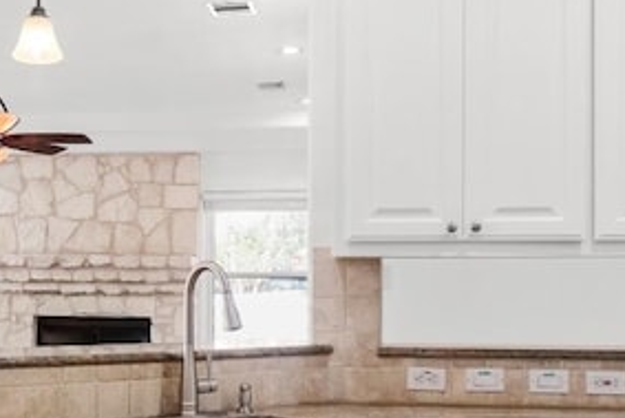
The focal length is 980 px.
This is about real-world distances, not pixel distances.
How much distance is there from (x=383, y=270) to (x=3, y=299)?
5758 mm

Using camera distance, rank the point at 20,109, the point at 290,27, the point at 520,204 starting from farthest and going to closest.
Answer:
the point at 20,109
the point at 290,27
the point at 520,204

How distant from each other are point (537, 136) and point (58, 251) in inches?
234

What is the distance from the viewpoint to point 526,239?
2.93 metres

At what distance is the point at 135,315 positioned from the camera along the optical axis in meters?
8.01

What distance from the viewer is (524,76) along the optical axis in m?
2.93

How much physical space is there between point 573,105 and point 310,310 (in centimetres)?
99

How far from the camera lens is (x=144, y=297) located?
26.3 ft

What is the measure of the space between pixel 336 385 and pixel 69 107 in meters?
5.23

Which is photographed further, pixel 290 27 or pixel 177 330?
pixel 177 330

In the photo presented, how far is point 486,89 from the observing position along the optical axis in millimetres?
2930

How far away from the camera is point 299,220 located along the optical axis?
8524 mm

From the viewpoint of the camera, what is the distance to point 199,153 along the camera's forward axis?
8286 mm

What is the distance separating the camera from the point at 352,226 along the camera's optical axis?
2.92 metres

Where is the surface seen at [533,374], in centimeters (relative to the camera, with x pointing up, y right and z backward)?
(-51, 67, -316)

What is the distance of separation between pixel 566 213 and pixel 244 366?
3.32 feet

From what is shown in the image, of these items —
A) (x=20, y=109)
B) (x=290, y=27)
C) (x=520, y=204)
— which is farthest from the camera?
(x=20, y=109)

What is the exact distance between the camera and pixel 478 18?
294 cm

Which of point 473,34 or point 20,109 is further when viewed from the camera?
point 20,109

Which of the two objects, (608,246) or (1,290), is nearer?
(608,246)

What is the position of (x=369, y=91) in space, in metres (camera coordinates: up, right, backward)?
(0.34, 0.16, -2.93)

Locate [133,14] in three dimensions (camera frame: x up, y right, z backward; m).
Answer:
(1.02, -0.94, -5.11)

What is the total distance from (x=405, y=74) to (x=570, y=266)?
88 centimetres
